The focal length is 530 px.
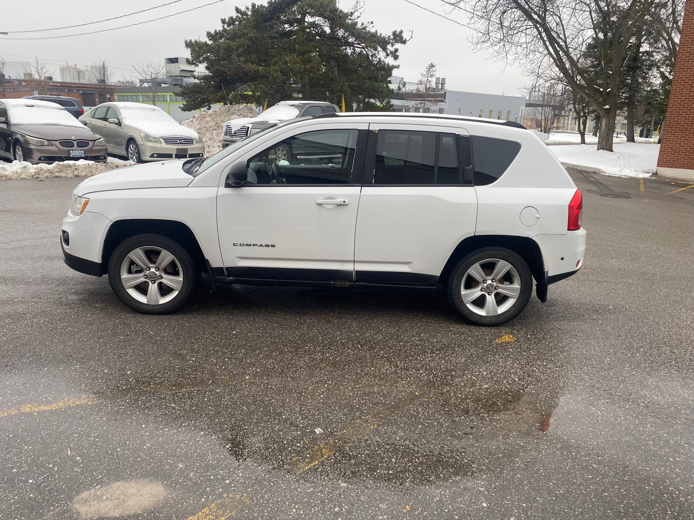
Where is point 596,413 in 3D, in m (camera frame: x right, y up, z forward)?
(1.67, -1.03, 3.55)

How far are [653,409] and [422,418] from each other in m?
1.61

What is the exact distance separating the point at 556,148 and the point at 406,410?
32565mm

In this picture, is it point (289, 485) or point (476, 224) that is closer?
point (289, 485)

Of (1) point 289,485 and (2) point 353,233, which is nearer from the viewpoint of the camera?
(1) point 289,485

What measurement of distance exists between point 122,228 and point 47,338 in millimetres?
1115

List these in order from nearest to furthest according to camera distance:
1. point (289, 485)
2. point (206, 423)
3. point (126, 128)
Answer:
point (289, 485), point (206, 423), point (126, 128)

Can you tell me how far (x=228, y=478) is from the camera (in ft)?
9.15

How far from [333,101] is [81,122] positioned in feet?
54.1

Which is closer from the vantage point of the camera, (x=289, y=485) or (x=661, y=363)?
(x=289, y=485)

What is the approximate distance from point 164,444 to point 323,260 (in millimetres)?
2202

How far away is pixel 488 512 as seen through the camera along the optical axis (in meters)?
2.62

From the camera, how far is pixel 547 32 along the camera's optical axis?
2377cm

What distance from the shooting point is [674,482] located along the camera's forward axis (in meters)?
2.89

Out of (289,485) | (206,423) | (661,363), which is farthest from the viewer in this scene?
(661,363)

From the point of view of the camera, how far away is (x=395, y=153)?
4.74 meters

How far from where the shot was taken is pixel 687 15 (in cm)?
1720

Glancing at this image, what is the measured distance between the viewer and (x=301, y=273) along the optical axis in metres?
4.82

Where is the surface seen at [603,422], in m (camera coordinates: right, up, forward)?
(1.66, -1.06, 3.45)

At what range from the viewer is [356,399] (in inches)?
142

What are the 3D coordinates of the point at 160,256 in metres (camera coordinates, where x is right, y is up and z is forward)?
(-1.69, 0.03, 4.82)

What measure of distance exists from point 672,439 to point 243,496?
2.61 meters

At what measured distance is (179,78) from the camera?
224ft
